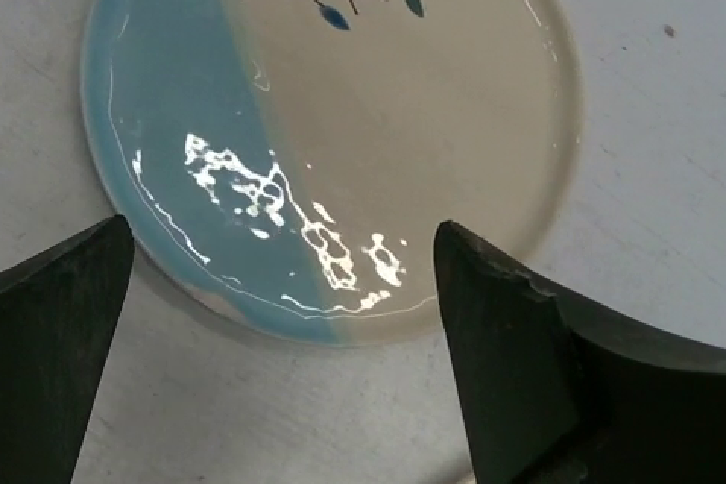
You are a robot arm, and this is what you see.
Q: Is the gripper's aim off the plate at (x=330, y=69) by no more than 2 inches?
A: Yes.
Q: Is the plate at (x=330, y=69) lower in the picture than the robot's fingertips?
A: No.
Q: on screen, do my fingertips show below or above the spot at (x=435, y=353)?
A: Above.
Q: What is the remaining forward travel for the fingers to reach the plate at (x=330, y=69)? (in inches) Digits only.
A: 4.0
